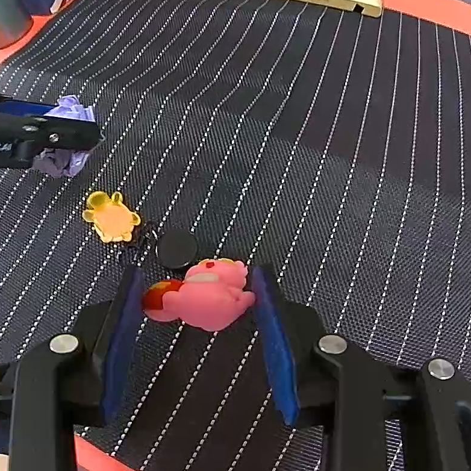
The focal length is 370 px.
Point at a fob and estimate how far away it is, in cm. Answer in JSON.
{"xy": [178, 247], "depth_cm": 20.9}
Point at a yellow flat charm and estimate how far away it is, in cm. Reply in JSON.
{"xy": [112, 217], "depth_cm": 22.3}
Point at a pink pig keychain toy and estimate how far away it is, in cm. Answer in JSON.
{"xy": [204, 294], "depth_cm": 11.3}
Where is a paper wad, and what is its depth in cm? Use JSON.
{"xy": [64, 163], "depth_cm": 22.6}
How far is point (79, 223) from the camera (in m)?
0.236
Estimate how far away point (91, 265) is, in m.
0.219
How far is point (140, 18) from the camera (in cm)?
35.5
